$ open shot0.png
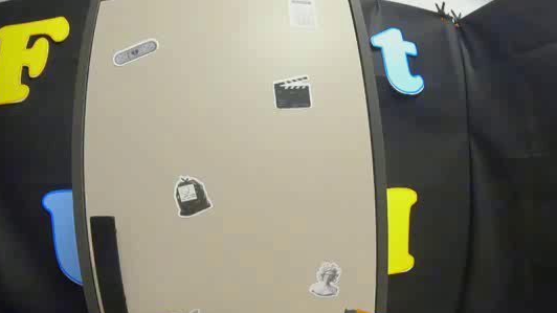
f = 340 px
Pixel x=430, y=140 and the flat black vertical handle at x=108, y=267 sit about 39 inches from each other.
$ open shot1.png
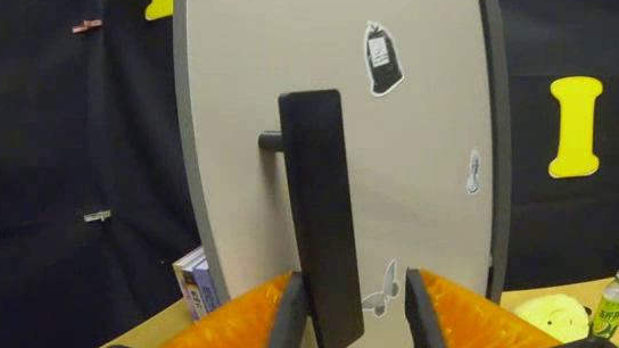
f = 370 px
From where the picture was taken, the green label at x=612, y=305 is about 17 inches away.
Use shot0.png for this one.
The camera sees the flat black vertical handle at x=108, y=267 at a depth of 13 inches.
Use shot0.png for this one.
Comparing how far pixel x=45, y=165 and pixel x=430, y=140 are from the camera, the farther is pixel x=430, y=140.
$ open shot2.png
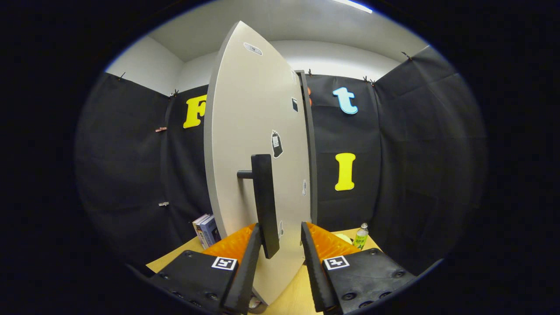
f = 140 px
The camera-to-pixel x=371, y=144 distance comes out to 36 inches.
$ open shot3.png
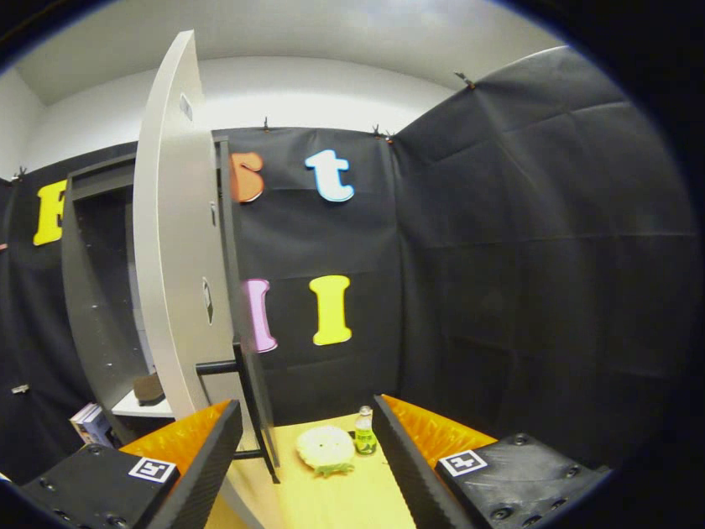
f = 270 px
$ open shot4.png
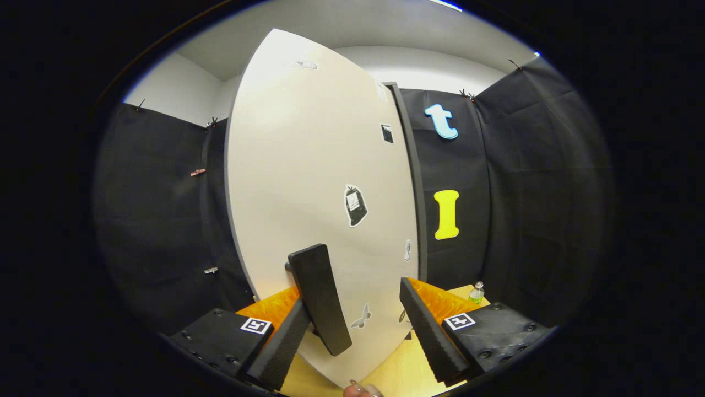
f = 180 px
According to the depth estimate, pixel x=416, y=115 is 34 inches from the camera.
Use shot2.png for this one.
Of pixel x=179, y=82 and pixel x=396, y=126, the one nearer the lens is pixel x=396, y=126.
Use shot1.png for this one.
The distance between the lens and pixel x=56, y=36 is 34 inches.
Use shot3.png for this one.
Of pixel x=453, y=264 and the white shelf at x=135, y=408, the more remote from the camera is pixel x=453, y=264.
